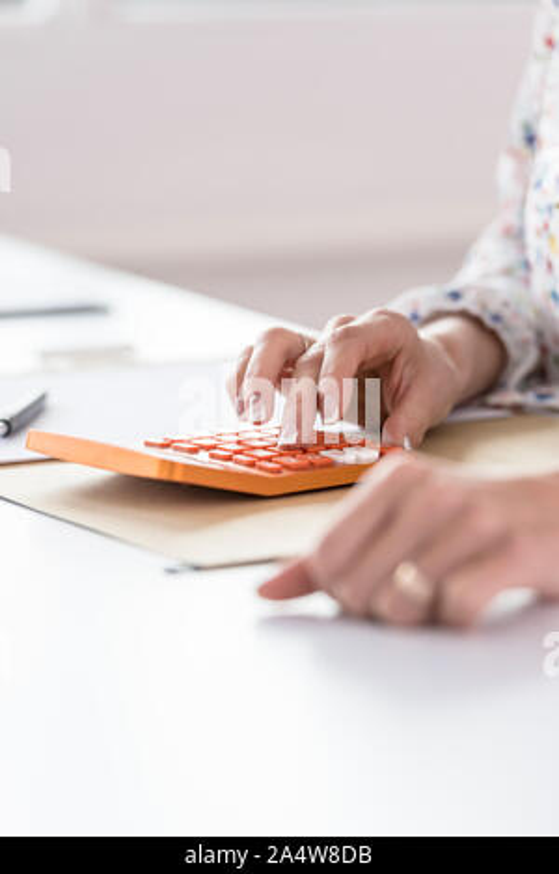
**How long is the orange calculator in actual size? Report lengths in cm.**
About 18.0 cm.

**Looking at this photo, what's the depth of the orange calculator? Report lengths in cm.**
About 109.1 cm.

